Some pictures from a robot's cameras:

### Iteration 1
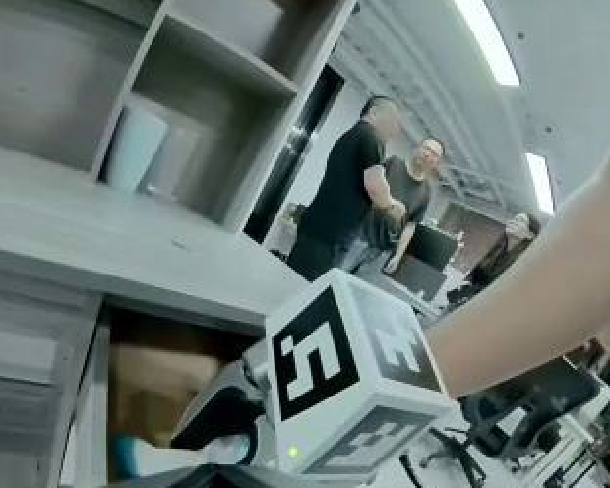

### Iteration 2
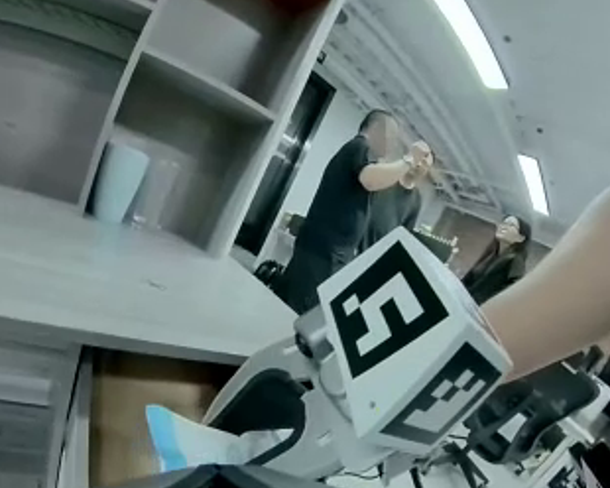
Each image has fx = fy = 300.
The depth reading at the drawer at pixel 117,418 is 22.6cm.
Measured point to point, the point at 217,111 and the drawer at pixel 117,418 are 57.3cm apart.
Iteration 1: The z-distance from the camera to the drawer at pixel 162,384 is 25.0cm.
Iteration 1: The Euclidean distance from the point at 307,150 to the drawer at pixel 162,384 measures 388.2cm.
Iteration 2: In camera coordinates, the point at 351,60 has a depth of 353.3cm.
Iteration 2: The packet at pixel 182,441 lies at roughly 15.0cm from the camera.
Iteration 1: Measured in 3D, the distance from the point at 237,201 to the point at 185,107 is 20.8cm.
